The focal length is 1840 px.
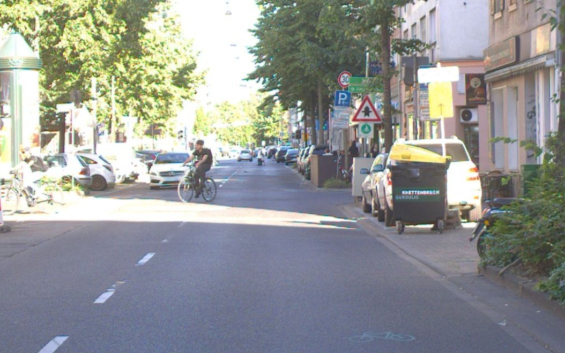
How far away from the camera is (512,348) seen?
14.1 m

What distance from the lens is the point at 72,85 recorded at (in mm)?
71205

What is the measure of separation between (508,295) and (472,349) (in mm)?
4903

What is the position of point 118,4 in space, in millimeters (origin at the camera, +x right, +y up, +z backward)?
(-5399, 5627, -60369)

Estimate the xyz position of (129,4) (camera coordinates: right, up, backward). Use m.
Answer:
(-5.03, 5.64, -60.57)

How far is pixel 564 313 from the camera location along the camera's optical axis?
1604cm

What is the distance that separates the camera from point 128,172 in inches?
2756

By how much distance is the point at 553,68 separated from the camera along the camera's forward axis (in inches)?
1678

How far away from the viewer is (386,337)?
1490 cm

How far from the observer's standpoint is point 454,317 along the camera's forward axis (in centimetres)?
1665

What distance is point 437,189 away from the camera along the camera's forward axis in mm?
31908

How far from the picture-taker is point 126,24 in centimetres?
6060

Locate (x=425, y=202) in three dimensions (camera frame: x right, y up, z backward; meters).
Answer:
(2.49, -0.44, -31.93)
